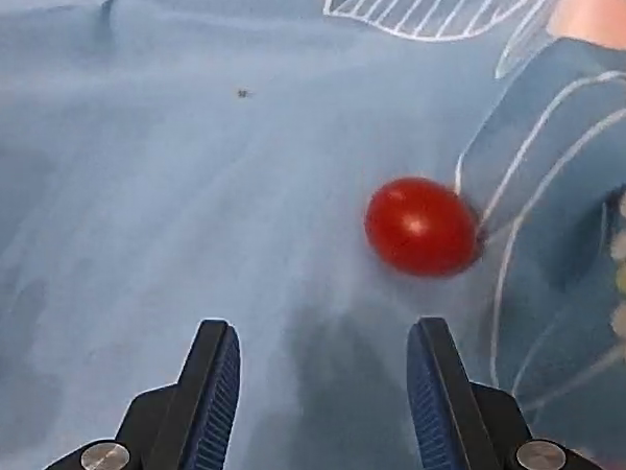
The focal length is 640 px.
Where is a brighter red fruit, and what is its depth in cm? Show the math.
Pixel: (422, 230)
Edge pixels: (365, 227), (476, 227)
Apparent size = 476 - 365 = 111 px
True size ≈ 2.9 cm
Distance = focal length * true size / apparent size = 640 * 2.9 / 111 = 16.7 cm
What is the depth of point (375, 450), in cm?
14.5
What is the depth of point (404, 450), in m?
0.144
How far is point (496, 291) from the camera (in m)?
0.165
